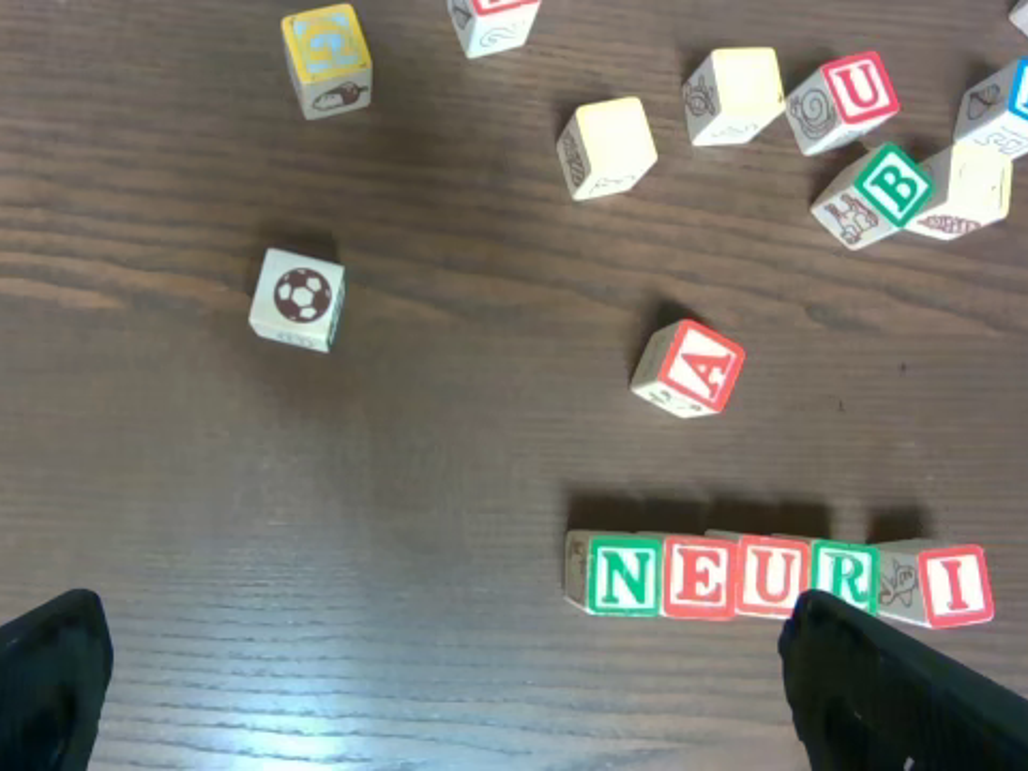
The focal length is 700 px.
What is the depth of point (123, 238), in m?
0.289
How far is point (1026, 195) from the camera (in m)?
0.345
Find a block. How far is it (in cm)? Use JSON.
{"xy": [322, 33], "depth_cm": 27.7}
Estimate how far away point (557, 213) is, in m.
0.313
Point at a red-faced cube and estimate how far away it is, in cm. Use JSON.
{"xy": [699, 557], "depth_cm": 27.1}
